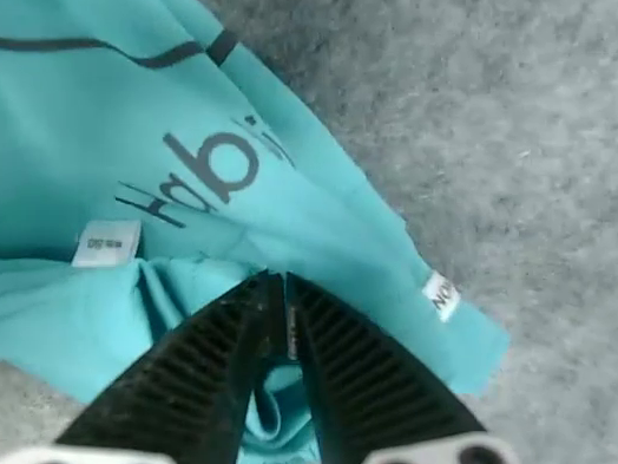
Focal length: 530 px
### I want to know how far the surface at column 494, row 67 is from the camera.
13.6 cm

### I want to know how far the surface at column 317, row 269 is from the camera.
14.4 cm

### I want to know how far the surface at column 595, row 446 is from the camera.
19.9 cm

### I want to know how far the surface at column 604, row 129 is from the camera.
14.2 cm

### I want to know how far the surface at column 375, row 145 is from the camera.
14.9 cm

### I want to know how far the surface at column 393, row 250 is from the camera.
14.4 cm

